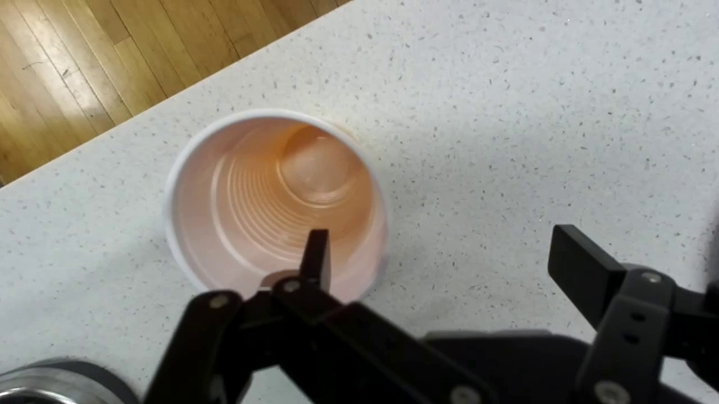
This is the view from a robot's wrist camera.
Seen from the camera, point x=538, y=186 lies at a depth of 27.5 centimetres.
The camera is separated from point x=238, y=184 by 21.6 centimetres.
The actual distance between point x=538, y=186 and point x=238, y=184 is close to 19.3 centimetres.
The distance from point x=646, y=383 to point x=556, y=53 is 22.9 centimetres.
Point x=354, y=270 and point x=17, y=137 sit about 145.8 centimetres from each other.
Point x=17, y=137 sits 121.0 centimetres from the camera.
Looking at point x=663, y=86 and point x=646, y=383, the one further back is point x=663, y=86.
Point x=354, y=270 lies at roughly 18.5 centimetres from the camera.
